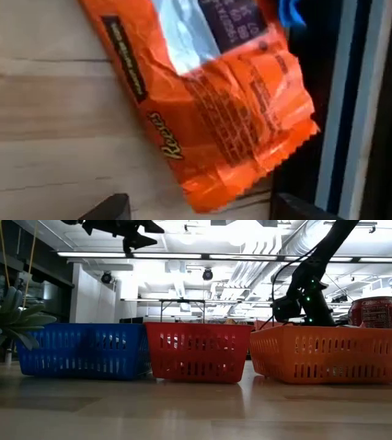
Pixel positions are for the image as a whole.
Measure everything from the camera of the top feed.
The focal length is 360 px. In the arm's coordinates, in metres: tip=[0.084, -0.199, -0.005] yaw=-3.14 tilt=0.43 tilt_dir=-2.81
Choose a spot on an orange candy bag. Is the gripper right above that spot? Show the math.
Orange candy bag: pixel (198, 82)
Going straight down, the gripper lands at: (206, 208)
Gap right in the picture ~ -0.007 m
Gap up in the picture ~ 0.039 m
Picture right, in the arm's axes = (cos(yaw), sin(yaw)) = (cos(-3.14), sin(-3.14)) = (-1.000, -0.002)
Picture up, in the arm's axes = (-sin(yaw), cos(yaw)) = (0.002, -1.000)
Move = gap right * picture right + gap up * picture up = -0.007 * (-1.000, -0.002) + 0.039 * (0.002, -1.000) = (0.007, -0.039) m
Target = tip + move = (0.084, -0.199) + (0.007, -0.039) = (0.091, -0.238) m
Distance to move = sqrt(0.007**2 + (-0.039)**2) = 0.040 m
Lined up (within 0.02 m)? 0.040 >= 0.02, so no
